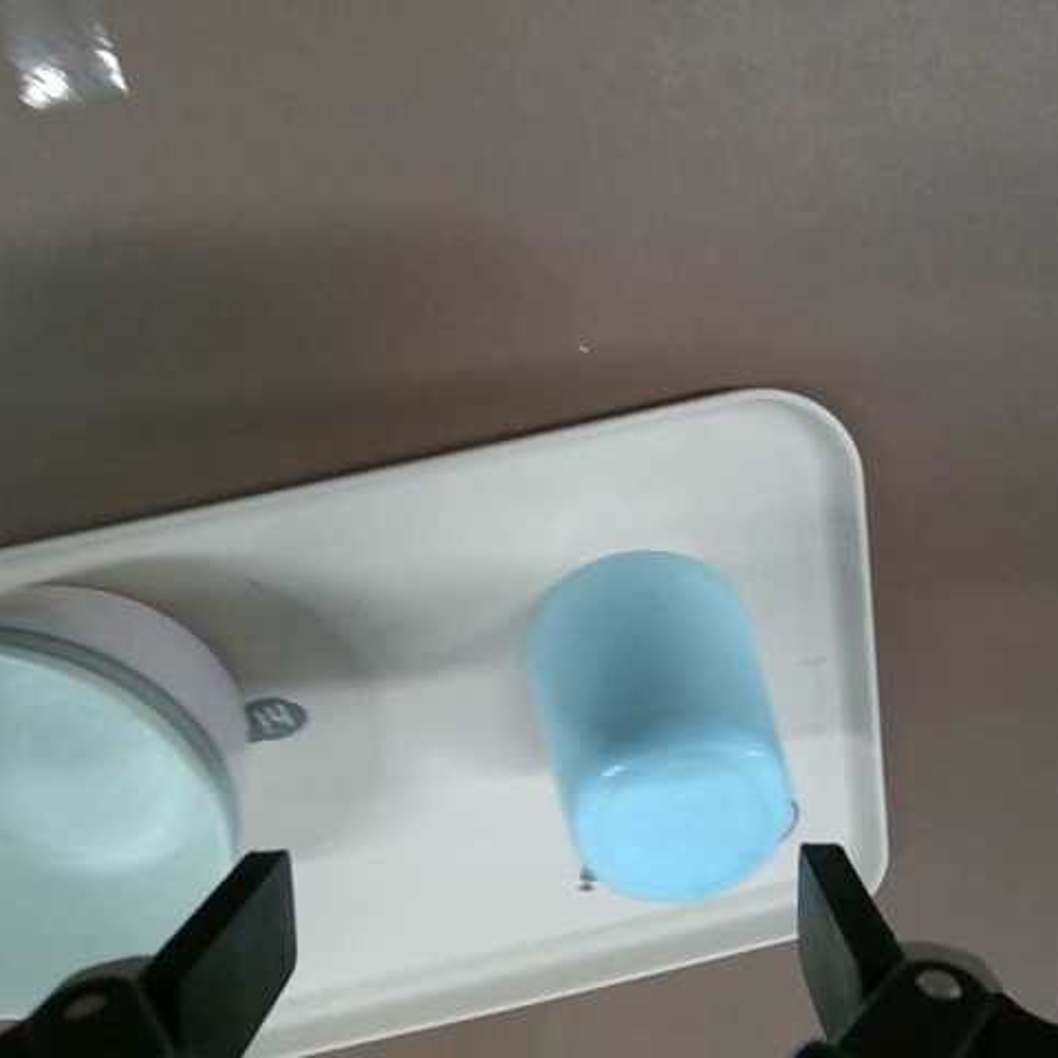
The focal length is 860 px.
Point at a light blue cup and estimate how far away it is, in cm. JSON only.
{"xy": [644, 660], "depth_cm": 22.3}
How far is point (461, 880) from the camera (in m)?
0.314
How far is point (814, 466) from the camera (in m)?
0.267
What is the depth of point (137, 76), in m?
0.208
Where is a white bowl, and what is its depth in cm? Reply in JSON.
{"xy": [71, 728], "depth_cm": 25.2}
